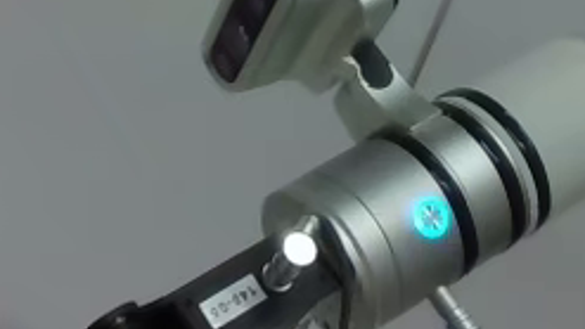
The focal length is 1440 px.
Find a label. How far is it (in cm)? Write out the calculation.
Location: (240, 297)
Opposite edges: (207, 317), (259, 284)
Size in the image = sqrt((259 - 207)^2 + (317 - 284)^2) = 62 px
Actual size ≈ 2.2 cm
Depth = focal length * actual size / size in the image = 1440 * 2.2 / 62 = 51.1 cm
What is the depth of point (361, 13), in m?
0.57
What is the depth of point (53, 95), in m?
0.94
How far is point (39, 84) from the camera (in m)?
0.95
